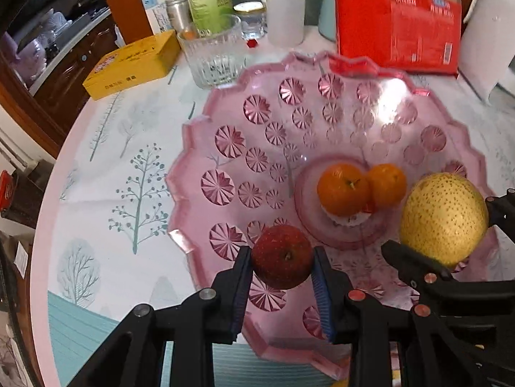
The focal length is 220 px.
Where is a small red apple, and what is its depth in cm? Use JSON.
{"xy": [282, 257], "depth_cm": 10.0}
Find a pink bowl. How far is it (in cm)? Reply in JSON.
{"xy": [192, 168], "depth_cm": 15.2}
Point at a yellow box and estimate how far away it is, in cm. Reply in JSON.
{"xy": [131, 64], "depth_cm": 25.5}
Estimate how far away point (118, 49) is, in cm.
28.1
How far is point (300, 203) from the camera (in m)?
0.205
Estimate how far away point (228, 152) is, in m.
0.179
